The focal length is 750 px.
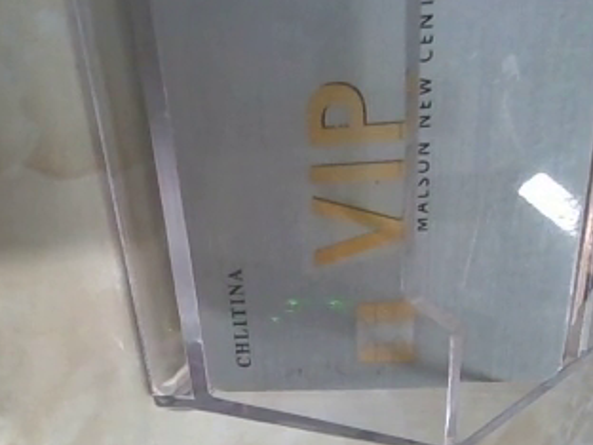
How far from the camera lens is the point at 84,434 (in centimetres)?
11.4

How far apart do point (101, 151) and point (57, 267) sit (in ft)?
0.058

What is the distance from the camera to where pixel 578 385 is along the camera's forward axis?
0.340 m

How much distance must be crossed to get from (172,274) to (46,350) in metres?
0.025

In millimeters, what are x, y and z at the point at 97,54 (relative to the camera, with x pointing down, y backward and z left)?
(-23, -100, 27)

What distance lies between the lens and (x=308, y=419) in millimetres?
168

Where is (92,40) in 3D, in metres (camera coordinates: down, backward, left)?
(-0.024, -0.099, 0.027)

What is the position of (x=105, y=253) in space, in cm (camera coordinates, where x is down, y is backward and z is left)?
(0.5, -10.9, 2.9)

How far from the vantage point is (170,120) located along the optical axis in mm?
108

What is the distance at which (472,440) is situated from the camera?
249mm

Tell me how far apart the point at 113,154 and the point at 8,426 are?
0.042 metres

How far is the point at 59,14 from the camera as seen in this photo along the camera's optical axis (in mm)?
94

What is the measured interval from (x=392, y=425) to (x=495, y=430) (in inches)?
3.29

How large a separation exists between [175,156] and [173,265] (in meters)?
0.019

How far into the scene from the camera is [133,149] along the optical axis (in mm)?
109

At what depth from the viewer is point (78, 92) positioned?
0.326 feet

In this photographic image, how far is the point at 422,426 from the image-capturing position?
0.218 meters
